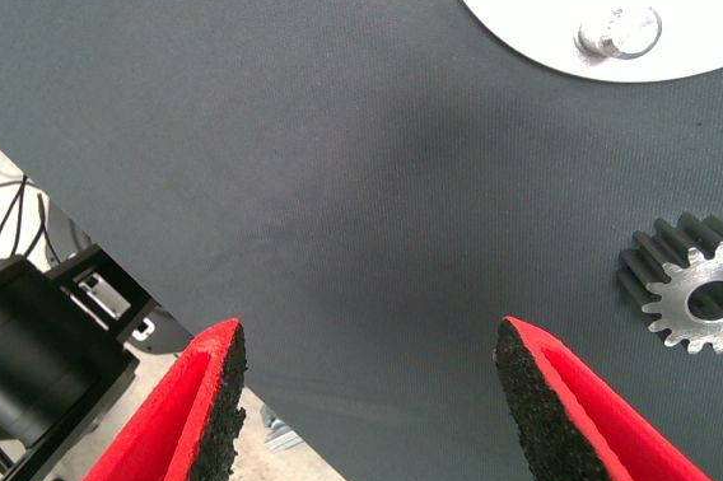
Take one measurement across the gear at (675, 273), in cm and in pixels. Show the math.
Physical size ≈ 3.9 cm
Edges: (675, 228), (675, 344)
Apparent size = 344 − 228 = 116 px
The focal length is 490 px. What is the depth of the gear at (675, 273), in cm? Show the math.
Distance = focal length × physical size / apparent size = 490 × 3.9 / 116 = 16.5 cm
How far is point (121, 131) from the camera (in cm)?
19.8
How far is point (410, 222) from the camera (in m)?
0.190
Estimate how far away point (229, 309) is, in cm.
22.2
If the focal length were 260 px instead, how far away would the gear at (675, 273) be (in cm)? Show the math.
Distance = focal length × physical size / apparent size = 260 × 3.9 / 116 = 8.7 cm
